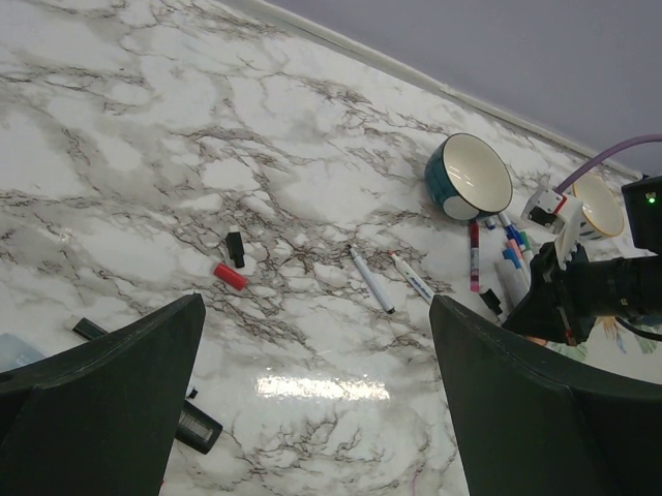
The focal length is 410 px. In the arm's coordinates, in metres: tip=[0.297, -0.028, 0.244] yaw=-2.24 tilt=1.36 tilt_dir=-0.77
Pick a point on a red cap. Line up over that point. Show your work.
Red cap: at (223, 273)
Going straight down, the gripper lands at: (209, 387)
Offset right in the image: about -0.001 m
Offset up in the image: about 0.100 m
Image right, in the arm's axes = (cos(yaw), sin(yaw)) = (cos(-2.24), sin(-2.24)) = (-0.620, -0.784)
Image up, in the arm's axes = (-sin(yaw), cos(yaw)) = (0.784, -0.620)
Move = offset right * image right + offset up * image up = -0.001 * (-0.620, -0.784) + 0.100 * (0.784, -0.620) = (0.079, -0.061) m
New position = tip + move = (0.297, -0.028) + (0.079, -0.061) = (0.376, -0.089) m
Length of the move = sqrt(0.079^2 + (-0.061)^2) = 0.100 m
Lined up to begin with (within 0.02 m)? 0.100 >= 0.02, so no
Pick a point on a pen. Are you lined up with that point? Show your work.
Pen: at (359, 262)
Going straight down, the gripper lands at: (209, 387)
Offset right in the image: about 0.140 m
Offset up in the image: about 0.137 m
Image right, in the arm's axes = (cos(yaw), sin(yaw)) = (cos(-2.24), sin(-2.24)) = (-0.620, -0.784)
Image up, in the arm's axes = (-sin(yaw), cos(yaw)) = (0.784, -0.620)
Move = offset right * image right + offset up * image up = 0.140 * (-0.620, -0.784) + 0.137 * (0.784, -0.620) = (0.021, -0.195) m
New position = tip + move = (0.297, -0.028) + (0.021, -0.195) = (0.318, -0.223) m
Length of the move = sqrt(0.021^2 + (-0.195)^2) = 0.196 m
Lined up (within 0.02 m)? 0.196 >= 0.02, so no
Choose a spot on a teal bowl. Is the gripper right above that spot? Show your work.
Teal bowl: at (468, 178)
Going straight down, the gripper lands at: (209, 387)
Offset right in the image: about 0.277 m
Offset up in the image: about 0.265 m
Image right, in the arm's axes = (cos(yaw), sin(yaw)) = (cos(-2.24), sin(-2.24)) = (-0.620, -0.784)
Image up, in the arm's axes = (-sin(yaw), cos(yaw)) = (0.784, -0.620)
Move = offset right * image right + offset up * image up = 0.277 * (-0.620, -0.784) + 0.265 * (0.784, -0.620) = (0.036, -0.381) m
New position = tip + move = (0.297, -0.028) + (0.036, -0.381) = (0.333, -0.409) m
Length of the move = sqrt(0.036^2 + (-0.381)^2) = 0.383 m
Lined up (within 0.02 m)? 0.383 >= 0.02, so no
